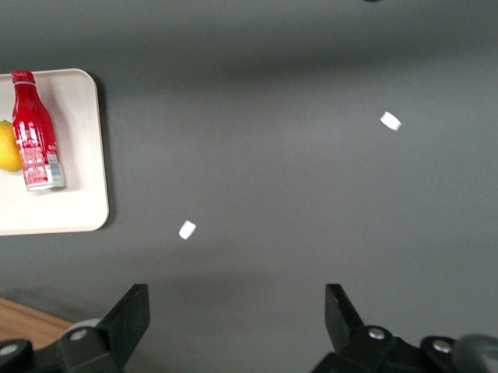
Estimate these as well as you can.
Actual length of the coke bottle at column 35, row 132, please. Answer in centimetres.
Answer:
~18.4 centimetres
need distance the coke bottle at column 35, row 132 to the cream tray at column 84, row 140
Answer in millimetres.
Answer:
~67 millimetres
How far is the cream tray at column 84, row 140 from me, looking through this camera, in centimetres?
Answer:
~49.8 centimetres
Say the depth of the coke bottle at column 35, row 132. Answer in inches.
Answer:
~17.9 inches
